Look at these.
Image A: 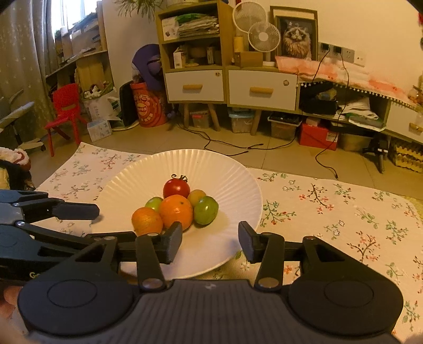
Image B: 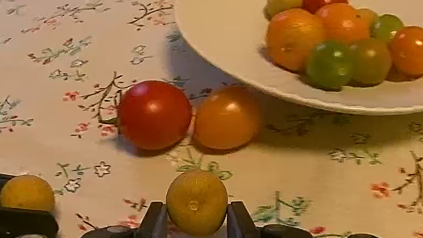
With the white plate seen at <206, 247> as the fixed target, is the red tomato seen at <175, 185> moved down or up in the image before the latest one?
Down

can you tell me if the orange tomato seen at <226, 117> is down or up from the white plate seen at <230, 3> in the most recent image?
Down

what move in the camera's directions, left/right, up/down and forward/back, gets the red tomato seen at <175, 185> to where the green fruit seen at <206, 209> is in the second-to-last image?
4.0 cm to the right, then 2.6 cm down, then 2.9 cm back

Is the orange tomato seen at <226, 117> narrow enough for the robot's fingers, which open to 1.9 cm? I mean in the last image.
No

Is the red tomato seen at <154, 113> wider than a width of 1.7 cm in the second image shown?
Yes

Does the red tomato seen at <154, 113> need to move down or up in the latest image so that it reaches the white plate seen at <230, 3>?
Up

